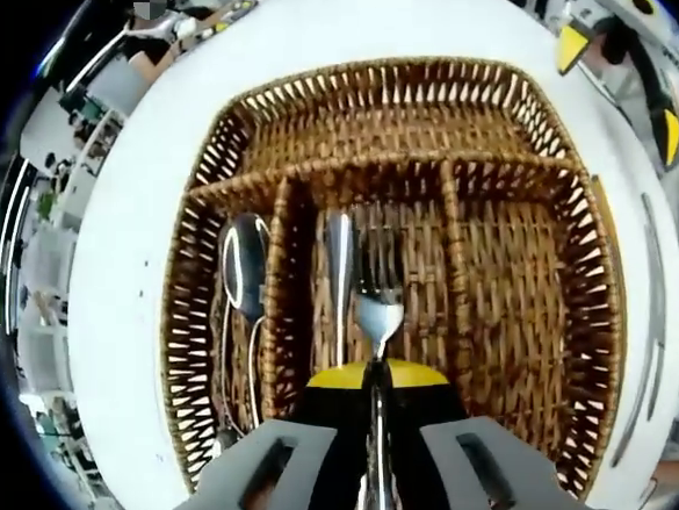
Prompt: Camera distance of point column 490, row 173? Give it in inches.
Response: 4.1 in from the camera.

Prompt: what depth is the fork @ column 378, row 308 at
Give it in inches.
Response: Its depth is about 4.9 in.

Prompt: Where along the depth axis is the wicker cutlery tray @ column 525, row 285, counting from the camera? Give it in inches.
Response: That's 4.3 in.

